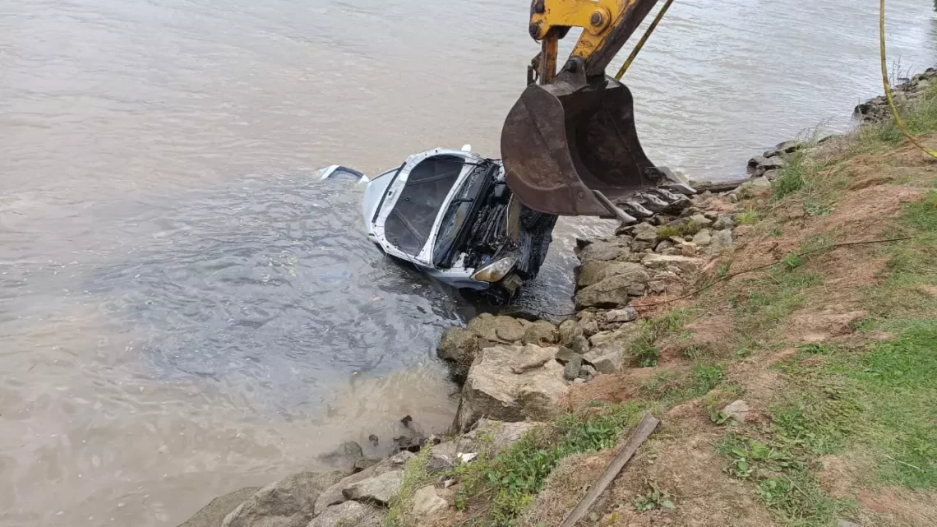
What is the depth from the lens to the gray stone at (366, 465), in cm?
529.7
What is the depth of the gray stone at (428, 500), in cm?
367.2
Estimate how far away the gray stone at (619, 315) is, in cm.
679.3
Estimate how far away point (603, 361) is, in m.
5.434
